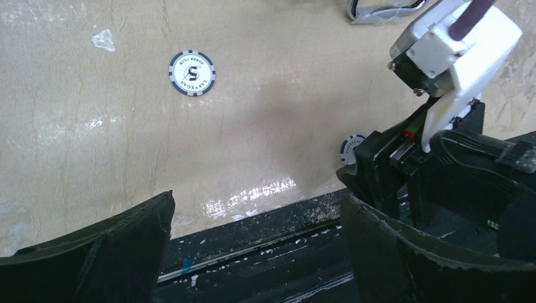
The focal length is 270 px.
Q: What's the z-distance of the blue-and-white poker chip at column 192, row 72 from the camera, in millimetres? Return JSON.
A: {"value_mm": 240}
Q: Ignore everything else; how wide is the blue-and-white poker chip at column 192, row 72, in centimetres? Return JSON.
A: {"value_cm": 4.0}
